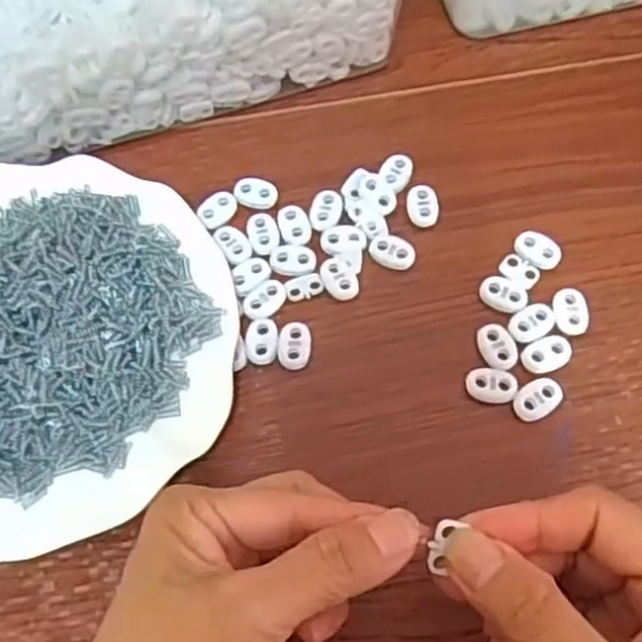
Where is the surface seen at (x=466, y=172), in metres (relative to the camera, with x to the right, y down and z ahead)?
(0.076, -0.077, 0.380)

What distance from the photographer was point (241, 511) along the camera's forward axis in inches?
9.25

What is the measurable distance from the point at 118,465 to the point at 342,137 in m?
0.205

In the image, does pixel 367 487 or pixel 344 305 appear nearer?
pixel 367 487

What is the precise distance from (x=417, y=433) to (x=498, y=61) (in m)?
0.220

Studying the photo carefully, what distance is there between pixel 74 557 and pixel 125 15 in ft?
0.823

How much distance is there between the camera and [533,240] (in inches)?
14.02

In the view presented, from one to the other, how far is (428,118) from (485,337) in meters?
0.132

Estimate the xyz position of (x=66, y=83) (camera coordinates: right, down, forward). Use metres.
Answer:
(-0.120, -0.112, 0.343)

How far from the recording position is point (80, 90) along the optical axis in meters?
0.352

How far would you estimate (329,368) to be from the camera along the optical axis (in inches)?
13.25

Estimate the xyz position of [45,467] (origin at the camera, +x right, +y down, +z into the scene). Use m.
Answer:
(-0.118, 0.063, 0.311)

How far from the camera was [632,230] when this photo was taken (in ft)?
1.202

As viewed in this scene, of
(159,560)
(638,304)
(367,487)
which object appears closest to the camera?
(159,560)

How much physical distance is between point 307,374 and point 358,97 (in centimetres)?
16.6

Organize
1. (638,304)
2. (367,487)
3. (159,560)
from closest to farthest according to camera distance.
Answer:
1. (159,560)
2. (367,487)
3. (638,304)

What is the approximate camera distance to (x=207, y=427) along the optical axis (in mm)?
310

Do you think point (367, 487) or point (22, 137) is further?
point (22, 137)

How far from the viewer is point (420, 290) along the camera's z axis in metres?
0.354

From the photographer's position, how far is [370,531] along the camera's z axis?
228 mm

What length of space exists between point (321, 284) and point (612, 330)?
0.139 meters

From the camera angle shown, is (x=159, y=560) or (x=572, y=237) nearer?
(x=159, y=560)

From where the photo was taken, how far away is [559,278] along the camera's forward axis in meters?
0.354
